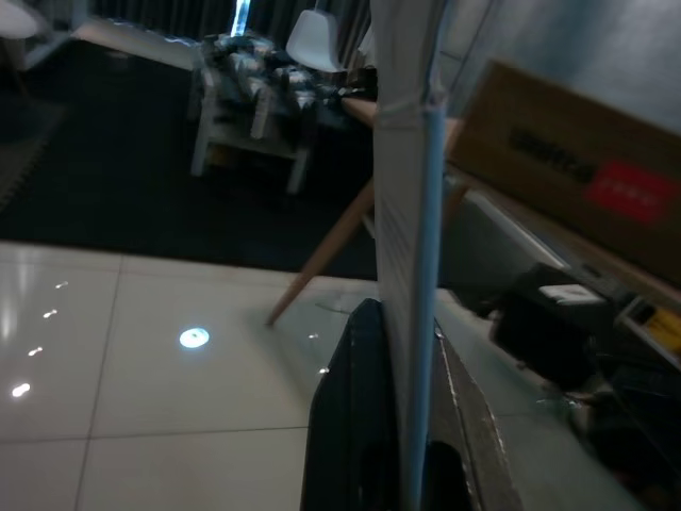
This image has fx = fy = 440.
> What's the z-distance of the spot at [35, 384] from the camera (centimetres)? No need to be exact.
85 centimetres
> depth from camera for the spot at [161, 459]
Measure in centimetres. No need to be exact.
82 centimetres
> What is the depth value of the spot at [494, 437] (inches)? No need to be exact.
3 inches
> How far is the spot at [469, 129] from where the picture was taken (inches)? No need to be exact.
31 inches
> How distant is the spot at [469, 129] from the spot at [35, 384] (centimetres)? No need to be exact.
97 centimetres
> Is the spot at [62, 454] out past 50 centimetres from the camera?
yes
